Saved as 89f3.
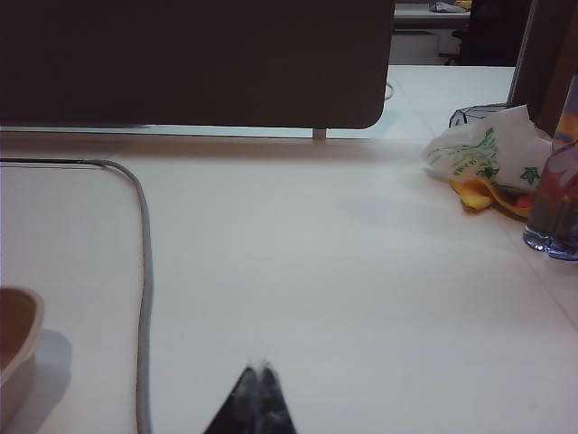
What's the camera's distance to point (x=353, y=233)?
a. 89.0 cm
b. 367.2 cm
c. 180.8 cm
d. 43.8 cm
d. 43.8 cm
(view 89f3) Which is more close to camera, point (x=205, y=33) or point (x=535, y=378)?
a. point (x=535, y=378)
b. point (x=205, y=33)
a. point (x=535, y=378)
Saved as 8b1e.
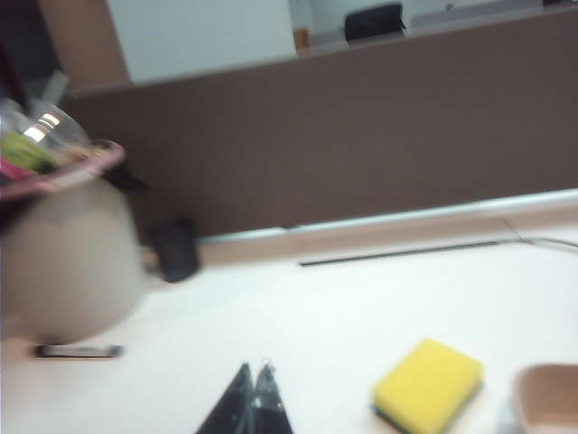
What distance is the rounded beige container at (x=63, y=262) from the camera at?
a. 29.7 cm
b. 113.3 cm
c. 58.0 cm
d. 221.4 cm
c. 58.0 cm
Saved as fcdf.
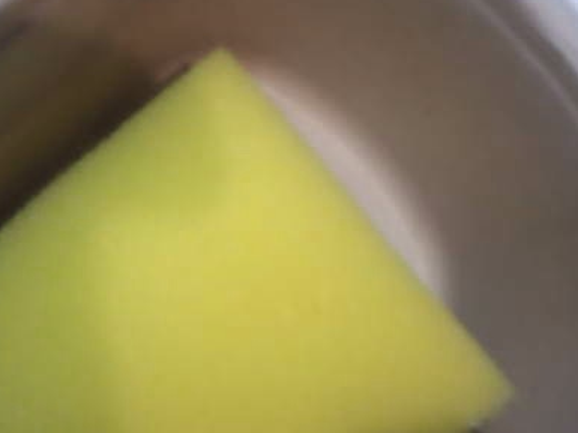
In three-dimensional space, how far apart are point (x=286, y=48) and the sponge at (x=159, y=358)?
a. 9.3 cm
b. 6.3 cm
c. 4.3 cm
b. 6.3 cm
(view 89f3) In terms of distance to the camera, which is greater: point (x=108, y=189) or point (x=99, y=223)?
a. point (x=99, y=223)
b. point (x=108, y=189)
b. point (x=108, y=189)
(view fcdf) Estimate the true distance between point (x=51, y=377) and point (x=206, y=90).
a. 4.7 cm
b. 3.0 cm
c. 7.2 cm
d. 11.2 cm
a. 4.7 cm
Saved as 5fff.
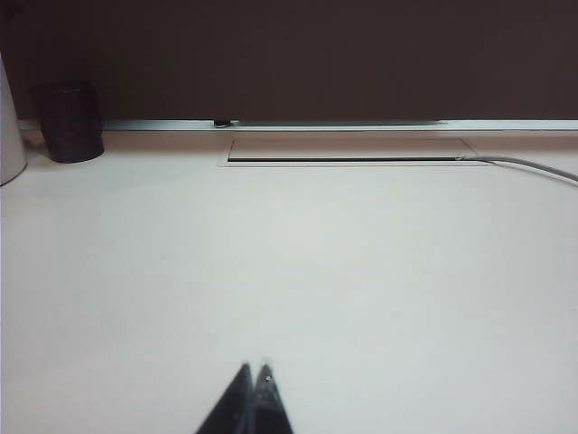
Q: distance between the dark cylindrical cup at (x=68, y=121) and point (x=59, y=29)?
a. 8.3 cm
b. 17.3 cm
b. 17.3 cm
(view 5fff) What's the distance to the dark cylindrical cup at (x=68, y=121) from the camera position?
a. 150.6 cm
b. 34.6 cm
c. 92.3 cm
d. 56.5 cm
d. 56.5 cm
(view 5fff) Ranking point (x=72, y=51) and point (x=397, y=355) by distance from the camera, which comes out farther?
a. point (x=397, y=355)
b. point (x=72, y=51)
b. point (x=72, y=51)
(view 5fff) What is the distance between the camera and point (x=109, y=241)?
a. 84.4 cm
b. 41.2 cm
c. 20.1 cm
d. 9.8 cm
b. 41.2 cm
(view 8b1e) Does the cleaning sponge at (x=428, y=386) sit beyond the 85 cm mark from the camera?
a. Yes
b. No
b. No
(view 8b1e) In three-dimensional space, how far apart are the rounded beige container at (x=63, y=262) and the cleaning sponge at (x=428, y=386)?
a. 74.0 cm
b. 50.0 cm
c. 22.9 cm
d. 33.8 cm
b. 50.0 cm
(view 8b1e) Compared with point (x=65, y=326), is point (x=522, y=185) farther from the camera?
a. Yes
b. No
a. Yes
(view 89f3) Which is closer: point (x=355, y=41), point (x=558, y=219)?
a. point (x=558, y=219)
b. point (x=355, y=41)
a. point (x=558, y=219)
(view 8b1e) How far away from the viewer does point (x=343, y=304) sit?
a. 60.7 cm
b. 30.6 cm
a. 60.7 cm
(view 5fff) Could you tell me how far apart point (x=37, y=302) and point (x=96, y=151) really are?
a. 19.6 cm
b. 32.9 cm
b. 32.9 cm
